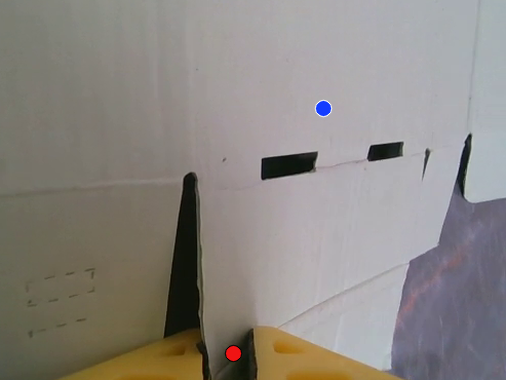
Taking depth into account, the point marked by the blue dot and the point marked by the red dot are 65 millimetres apart.
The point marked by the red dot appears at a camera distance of 92 millimetres.
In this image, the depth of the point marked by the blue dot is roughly 107 millimetres.
